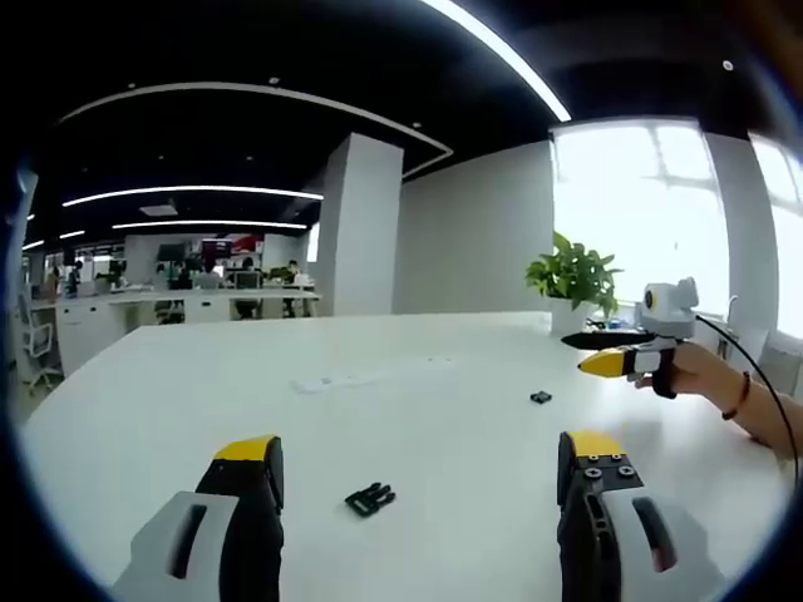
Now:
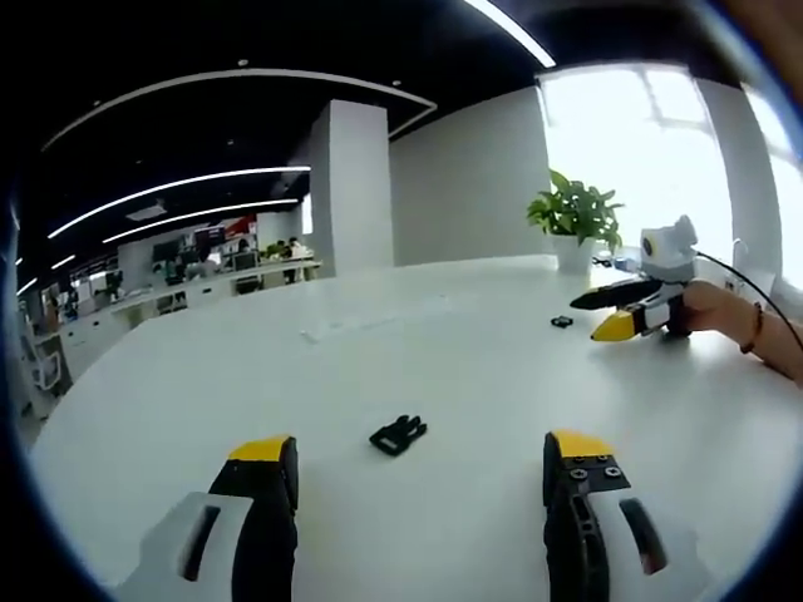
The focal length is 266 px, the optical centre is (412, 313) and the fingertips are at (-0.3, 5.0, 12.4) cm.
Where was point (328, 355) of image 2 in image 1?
[315, 408]
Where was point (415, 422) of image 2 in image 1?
[386, 489]
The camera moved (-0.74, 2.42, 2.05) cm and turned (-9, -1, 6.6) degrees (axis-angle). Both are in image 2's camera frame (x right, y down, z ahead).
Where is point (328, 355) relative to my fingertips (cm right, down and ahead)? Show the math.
Same point in image 1: (315, 408)
Lens distortion: too large to triangulate
Depth ≈ 24.1 cm
Right of the camera ≈ -8.0 cm
Down from the camera ≈ 4.0 cm
Offset = (right, down, depth) - fingertips = (-8.0, 4.0, 24.1) - (-0.3, 5.0, 12.4) = (-7.7, -1.0, 11.7) cm
Between the fingers? no
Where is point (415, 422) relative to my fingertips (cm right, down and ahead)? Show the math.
Same point in image 1: (386, 489)
Lens distortion: too large to triangulate
Depth ≈ 13.8 cm
Right of the camera ≈ 0.2 cm
Down from the camera ≈ 6.0 cm
Offset = (right, down, depth) - fingertips = (0.2, 6.0, 13.8) - (-0.3, 5.0, 12.4) = (0.5, 1.0, 1.4) cm
Between the fingers? maybe
